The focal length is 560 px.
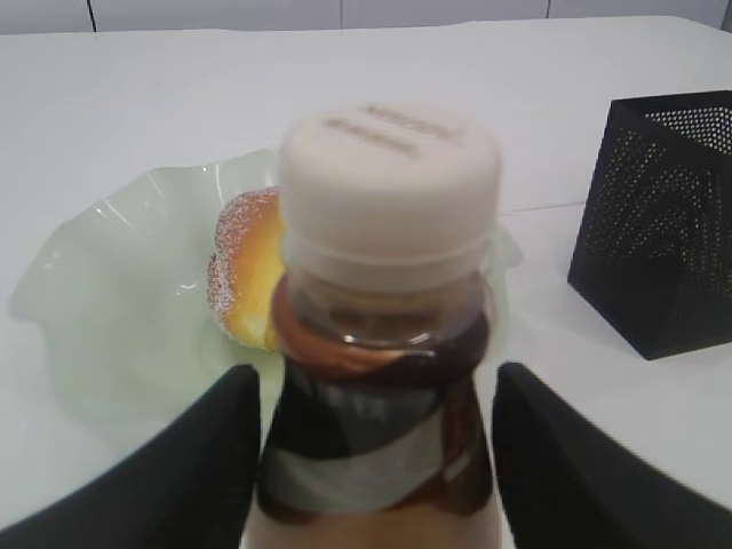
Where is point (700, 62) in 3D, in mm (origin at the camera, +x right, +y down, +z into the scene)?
(457, -265, 778)

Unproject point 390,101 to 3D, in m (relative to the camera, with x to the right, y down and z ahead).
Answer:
(0.025, -0.169, 0.617)

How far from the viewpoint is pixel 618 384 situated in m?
0.27

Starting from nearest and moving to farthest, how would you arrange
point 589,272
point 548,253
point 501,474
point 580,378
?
point 501,474, point 580,378, point 589,272, point 548,253

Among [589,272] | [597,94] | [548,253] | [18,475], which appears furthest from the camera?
[597,94]

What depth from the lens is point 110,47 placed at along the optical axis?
0.76 m

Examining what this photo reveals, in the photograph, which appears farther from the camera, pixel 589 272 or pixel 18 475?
pixel 589 272

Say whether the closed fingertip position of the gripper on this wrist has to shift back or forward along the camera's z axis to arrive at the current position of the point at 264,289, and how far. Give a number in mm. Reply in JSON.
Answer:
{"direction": "forward", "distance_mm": 134}

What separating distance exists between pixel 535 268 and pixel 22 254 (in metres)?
0.32

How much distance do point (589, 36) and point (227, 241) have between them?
0.82m

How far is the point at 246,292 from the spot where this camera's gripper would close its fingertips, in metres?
0.15

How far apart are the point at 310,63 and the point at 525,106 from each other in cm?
28.6

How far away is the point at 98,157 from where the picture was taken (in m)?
0.47

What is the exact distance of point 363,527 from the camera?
96 mm

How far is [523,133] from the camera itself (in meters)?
0.55

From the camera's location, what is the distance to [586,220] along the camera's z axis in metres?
0.32

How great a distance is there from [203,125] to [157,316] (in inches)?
11.61

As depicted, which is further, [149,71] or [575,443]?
[149,71]

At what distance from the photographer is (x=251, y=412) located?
0.11m

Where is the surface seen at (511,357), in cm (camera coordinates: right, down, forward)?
(7.1, 5.0, 28.0)

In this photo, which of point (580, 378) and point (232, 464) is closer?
point (232, 464)

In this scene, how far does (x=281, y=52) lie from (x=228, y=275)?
58.5cm

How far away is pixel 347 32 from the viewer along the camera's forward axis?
0.87 m

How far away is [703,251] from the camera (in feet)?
0.87

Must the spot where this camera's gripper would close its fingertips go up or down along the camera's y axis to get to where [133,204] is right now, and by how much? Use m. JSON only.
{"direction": "up", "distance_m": 0.060}

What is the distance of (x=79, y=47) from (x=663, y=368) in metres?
0.79

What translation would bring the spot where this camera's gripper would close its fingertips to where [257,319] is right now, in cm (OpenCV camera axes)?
(-5.2, -0.3, 13.3)
